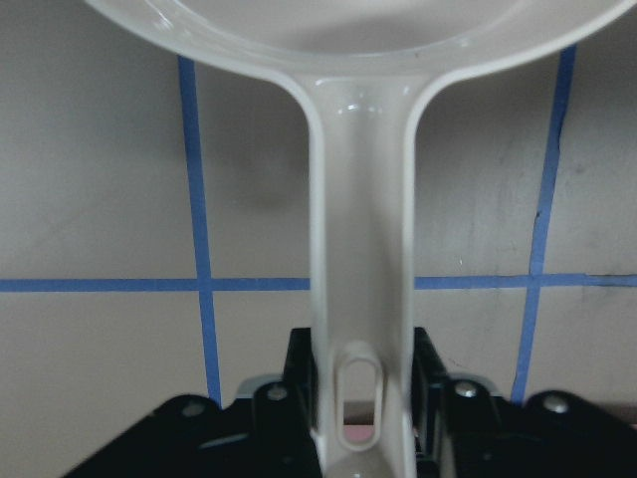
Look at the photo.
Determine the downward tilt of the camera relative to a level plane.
72 deg.

